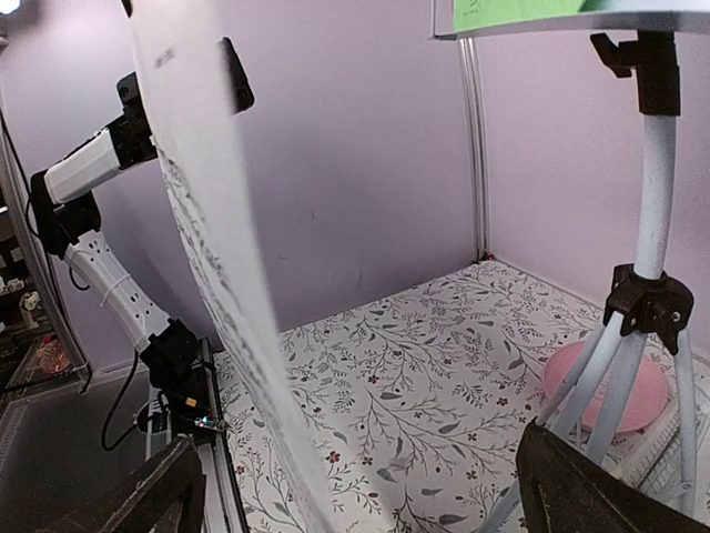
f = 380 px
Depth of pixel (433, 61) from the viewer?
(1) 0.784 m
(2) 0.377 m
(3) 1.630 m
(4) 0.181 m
1
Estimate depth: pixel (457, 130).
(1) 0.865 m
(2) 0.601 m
1
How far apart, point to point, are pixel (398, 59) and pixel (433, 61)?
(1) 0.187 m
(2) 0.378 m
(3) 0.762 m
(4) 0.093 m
4
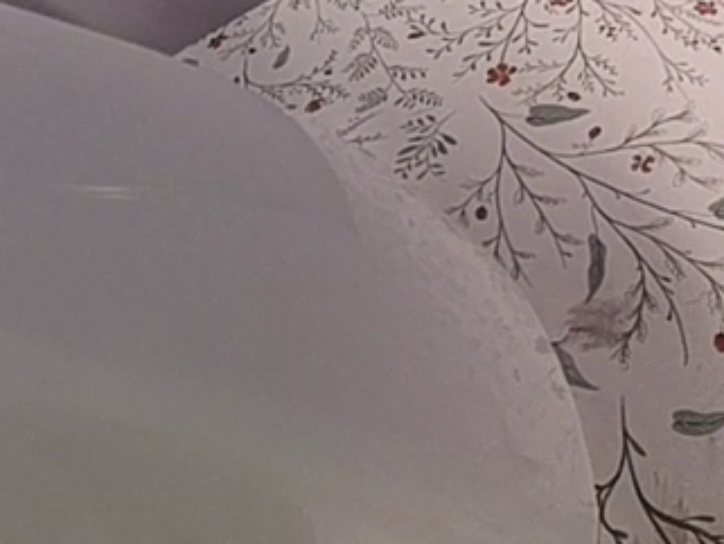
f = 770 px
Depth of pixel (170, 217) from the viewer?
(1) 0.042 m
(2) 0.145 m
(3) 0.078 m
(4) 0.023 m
3
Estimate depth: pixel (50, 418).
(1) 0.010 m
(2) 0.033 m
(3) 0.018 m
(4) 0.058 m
4
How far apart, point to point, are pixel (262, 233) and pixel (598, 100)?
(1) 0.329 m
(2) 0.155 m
1
